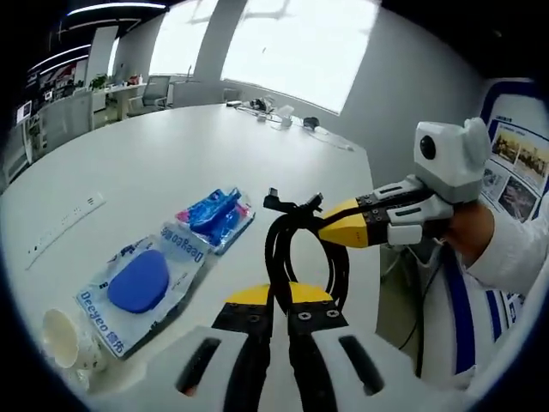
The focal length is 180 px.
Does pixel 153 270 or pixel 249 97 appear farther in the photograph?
pixel 249 97

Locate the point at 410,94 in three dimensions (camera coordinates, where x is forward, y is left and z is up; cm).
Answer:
(131.3, -142.4, 119.2)

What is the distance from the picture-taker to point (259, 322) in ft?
0.211

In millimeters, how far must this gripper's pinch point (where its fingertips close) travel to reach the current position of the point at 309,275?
189

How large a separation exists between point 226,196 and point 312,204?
0.248 metres

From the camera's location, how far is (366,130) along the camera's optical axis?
1.744 metres

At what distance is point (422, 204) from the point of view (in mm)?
126

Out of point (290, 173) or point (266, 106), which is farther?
point (266, 106)

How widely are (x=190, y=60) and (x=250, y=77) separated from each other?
1.379 meters

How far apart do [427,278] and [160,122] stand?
239.1 cm

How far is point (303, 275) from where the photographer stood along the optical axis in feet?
0.940

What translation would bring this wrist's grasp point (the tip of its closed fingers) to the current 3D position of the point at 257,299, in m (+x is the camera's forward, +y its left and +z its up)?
(-0.041, 0.009, 0.001)

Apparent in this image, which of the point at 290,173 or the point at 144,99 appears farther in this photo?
the point at 144,99

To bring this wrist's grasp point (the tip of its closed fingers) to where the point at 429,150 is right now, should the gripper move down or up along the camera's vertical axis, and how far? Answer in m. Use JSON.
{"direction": "up", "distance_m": 0.098}

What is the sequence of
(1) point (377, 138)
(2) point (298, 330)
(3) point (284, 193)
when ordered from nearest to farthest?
(2) point (298, 330)
(3) point (284, 193)
(1) point (377, 138)

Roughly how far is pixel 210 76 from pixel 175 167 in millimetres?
2594

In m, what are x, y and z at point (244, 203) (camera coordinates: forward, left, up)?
(0.361, 0.073, 0.000)

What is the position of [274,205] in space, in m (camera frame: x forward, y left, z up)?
(0.150, 0.004, -0.001)

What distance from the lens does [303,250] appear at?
333 millimetres

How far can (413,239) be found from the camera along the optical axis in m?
0.118

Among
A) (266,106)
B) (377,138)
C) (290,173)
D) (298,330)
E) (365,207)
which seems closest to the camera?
(298,330)

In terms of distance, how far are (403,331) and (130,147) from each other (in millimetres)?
1978

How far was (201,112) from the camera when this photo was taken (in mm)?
870

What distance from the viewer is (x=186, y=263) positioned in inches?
8.58

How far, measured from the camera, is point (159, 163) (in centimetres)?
40.0

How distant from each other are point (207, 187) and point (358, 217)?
34.0 cm

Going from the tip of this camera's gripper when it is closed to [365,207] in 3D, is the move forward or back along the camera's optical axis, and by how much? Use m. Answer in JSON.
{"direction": "forward", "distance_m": 0.044}
